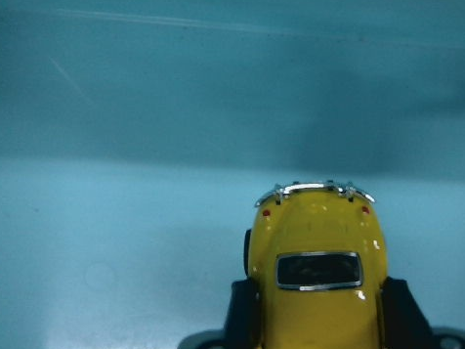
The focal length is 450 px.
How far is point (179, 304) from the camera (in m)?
0.20
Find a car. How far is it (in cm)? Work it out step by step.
Pixel: (315, 284)
Edge pixels: (251, 279), (385, 279)
Size in pixels = 385 - 251 = 134 px
Real size ≈ 4.3 cm
Distance = focal length · real size / size in pixels = 450 · 4.3 / 134 = 14.4 cm
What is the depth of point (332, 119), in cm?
19.3
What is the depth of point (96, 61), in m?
0.18
